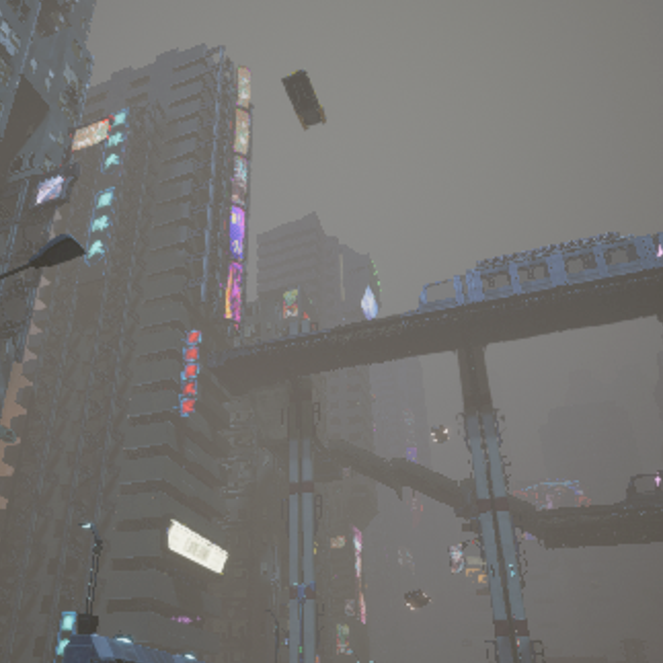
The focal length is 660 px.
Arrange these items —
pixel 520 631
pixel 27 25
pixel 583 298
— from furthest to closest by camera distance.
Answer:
1. pixel 583 298
2. pixel 520 631
3. pixel 27 25

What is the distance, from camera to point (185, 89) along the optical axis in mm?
74801

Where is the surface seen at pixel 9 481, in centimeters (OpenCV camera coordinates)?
(-2851, 1326, 5318)

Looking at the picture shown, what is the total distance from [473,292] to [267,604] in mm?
36378

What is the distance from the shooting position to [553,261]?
55.1 metres

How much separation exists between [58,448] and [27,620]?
14.0 metres

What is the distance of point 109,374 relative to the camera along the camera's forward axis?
56257 millimetres

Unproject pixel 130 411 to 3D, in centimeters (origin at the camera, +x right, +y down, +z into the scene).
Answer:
(-1734, 694, 5347)

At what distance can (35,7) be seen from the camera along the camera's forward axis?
4424 centimetres

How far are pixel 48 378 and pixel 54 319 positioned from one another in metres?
6.75

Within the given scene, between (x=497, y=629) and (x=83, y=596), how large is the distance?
97.0 ft

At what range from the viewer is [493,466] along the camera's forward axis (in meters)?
53.7

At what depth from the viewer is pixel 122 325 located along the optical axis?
55515 millimetres

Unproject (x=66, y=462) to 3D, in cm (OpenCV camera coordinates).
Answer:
(-2300, 1142, 5298)

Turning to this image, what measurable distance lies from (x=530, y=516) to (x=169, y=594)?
112 feet

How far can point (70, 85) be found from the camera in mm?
45976

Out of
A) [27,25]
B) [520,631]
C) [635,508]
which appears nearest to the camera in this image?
[27,25]

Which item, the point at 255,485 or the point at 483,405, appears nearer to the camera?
the point at 483,405

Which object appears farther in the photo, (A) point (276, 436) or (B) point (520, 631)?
(A) point (276, 436)

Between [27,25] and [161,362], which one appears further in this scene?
[161,362]

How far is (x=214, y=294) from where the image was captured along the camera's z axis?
61589 mm

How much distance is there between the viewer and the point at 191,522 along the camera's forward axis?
5239cm

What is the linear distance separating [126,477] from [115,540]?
518cm
